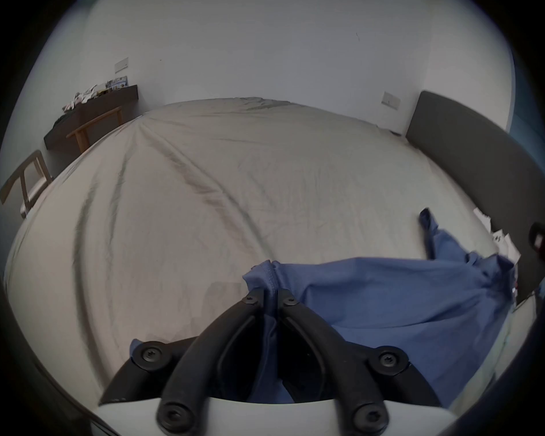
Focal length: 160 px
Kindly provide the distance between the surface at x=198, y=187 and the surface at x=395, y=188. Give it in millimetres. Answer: 387 mm
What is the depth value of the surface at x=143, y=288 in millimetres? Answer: 111 mm
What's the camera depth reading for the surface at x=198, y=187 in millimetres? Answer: 213 mm
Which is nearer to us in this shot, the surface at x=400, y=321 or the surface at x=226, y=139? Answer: The surface at x=400, y=321
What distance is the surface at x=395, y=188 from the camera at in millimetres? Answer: 295 mm
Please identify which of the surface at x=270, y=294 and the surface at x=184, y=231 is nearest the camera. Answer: The surface at x=270, y=294
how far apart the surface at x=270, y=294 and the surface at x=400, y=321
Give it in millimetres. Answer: 144 mm
